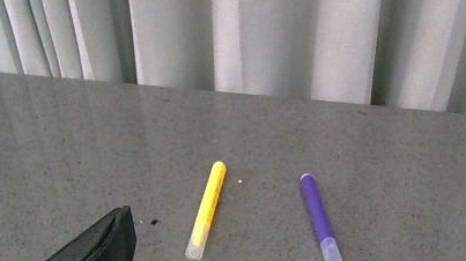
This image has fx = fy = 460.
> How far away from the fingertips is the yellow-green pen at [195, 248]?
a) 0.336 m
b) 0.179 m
a
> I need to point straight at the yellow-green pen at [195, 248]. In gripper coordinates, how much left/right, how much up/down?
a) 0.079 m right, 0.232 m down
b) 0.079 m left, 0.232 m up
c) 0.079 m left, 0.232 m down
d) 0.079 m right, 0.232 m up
c
